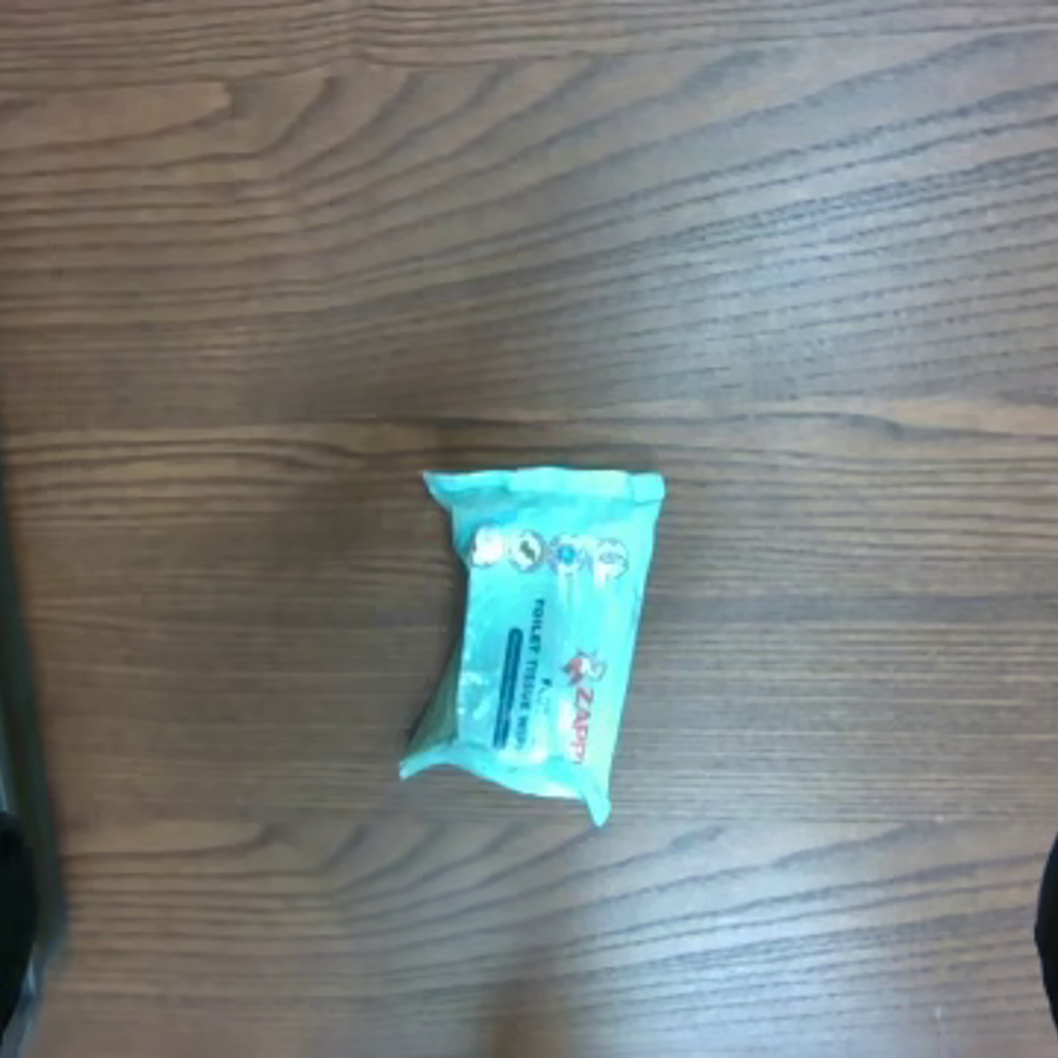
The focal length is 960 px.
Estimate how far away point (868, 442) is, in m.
0.341
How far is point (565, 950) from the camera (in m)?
0.388
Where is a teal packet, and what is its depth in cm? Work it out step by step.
Location: (553, 527)
Endpoints: (517, 793), (546, 468)
Size in the image = sqrt((546 - 517)**2 + (793 - 468)**2) = 326 px
Real size ~ 11.9 cm
Depth = focal length * real size / size in the image = 960 * 11.9 / 326 = 35.0 cm
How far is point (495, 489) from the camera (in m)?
0.347
